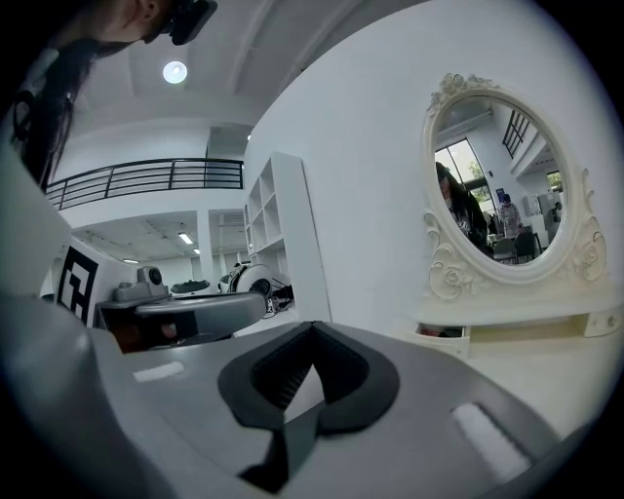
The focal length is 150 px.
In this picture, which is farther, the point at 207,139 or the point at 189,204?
the point at 207,139

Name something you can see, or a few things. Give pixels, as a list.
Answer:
- drawer [445,334]
- mirror [497,195]

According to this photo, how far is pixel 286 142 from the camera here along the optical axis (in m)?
1.21

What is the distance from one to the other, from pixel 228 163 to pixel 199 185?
0.88 meters

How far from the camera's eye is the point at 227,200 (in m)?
2.61

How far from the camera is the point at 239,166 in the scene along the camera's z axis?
2978 mm

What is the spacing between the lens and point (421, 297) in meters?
0.44

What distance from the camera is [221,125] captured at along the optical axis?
286.3cm

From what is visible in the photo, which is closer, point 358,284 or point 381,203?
point 381,203

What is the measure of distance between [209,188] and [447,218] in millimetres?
3404

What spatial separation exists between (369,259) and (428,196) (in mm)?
387

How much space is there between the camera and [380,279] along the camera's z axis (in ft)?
2.10

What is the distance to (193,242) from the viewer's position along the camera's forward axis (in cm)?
380.0

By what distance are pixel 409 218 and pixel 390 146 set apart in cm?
32.2

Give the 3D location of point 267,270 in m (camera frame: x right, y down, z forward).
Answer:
(-0.328, 0.156, 1.033)

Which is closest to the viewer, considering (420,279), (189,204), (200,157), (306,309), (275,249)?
(420,279)

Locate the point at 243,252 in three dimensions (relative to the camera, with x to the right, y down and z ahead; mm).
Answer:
(-2548, 142, 5079)

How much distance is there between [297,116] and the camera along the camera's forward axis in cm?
101.5
